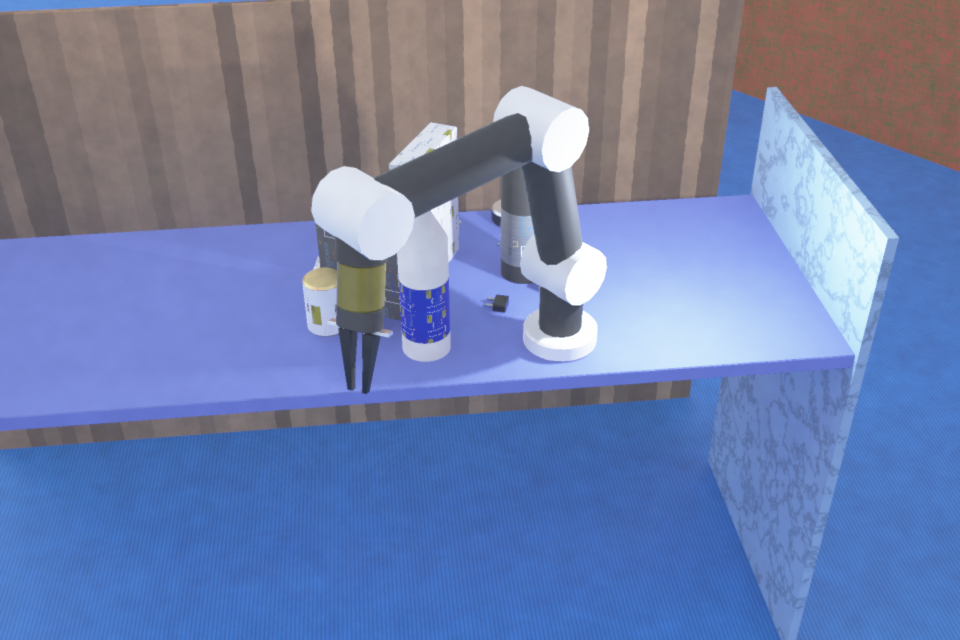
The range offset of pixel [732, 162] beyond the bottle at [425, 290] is 2.5m.
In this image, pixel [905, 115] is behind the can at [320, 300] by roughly 2.4m.
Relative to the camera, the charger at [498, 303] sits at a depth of 2.1m.
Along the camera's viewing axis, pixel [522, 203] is 2.0m out.
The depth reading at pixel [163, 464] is 2.9m.
